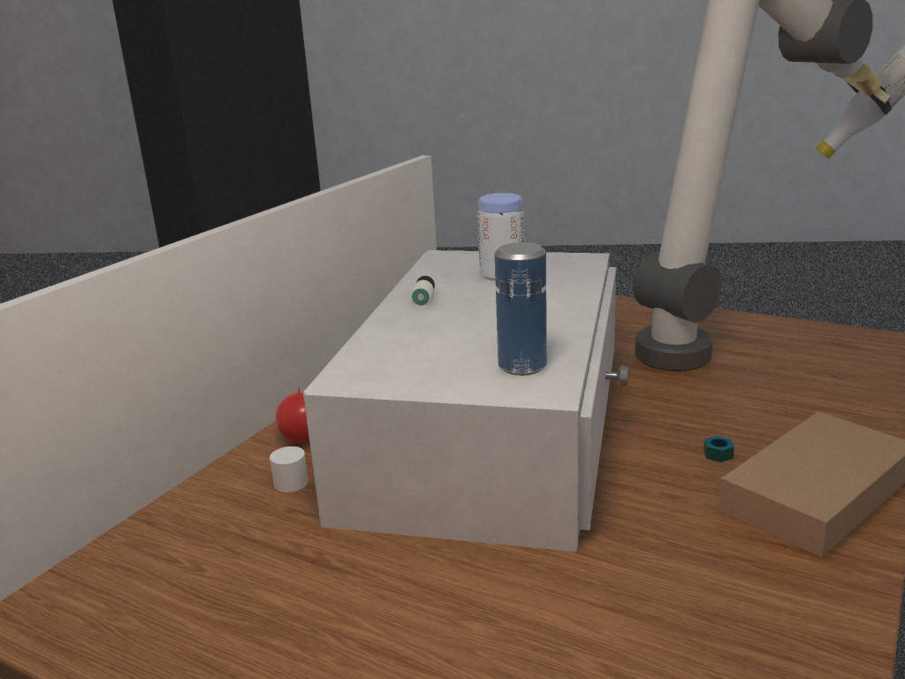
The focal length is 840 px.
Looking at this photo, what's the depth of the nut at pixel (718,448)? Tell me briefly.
Close to 102.6 cm.
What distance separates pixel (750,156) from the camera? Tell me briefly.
About 385.1 cm.
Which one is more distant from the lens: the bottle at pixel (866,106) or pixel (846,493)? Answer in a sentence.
I'd go with the bottle at pixel (866,106).
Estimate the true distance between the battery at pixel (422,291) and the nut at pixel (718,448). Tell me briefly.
Around 42.0 cm, point to point.
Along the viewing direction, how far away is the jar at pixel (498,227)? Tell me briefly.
115.6 cm or so.
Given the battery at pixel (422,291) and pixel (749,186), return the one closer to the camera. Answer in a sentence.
The battery at pixel (422,291) is in front.
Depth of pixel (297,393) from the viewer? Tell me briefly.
Around 111.5 cm.
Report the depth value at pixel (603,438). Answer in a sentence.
Its depth is about 109.8 cm.
